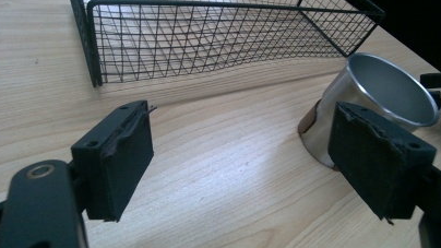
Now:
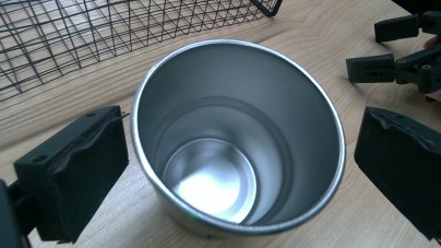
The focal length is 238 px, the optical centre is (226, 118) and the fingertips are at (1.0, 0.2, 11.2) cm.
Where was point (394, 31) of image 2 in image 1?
[436, 81]
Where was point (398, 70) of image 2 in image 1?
out of view
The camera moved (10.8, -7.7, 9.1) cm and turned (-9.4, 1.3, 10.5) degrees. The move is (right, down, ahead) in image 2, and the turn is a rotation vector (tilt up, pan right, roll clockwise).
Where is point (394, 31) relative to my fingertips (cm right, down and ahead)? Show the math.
In image 1: (436, 81)
Lens distortion: small
Corrected for the turn = (436, 81) rotated by (9.4, -1.3, -10.5) degrees = (423, 2)
Disparity in x = 423 − 394 = 29 px
Pixels from centre = 423 − 226 = 197 px
Depth = (focal length × move right − pixels from centre × move ahead) ÷ disparity = (238 × 10.8 − 197 × 9.1) ÷ 29 = (2570.4 − 1792.7) ÷ 29 = 777.7 ÷ 29 = 26.8 cm
Right of the camera ≈ 19.2 cm
Down from the camera ≈ -10.0 cm
From the fingertips = (right, down, depth) − fingertips = (19.2, -10.0, 26.8) − (1.0, 0.2, 11.2) = (18.2, -10.2, 15.6) cm
Between the fingers? no
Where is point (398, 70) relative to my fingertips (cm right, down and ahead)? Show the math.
In image 1: out of view, so can't triangulate
Estimated depth ≈ 19.4 cm
Right of the camera ≈ 14.3 cm
Down from the camera ≈ -3.9 cm
From the fingertips = (right, down, depth) − fingertips = (14.3, -3.9, 19.4) − (1.0, 0.2, 11.2) = (13.3, -4.1, 8.2) cm
Between the fingers? no
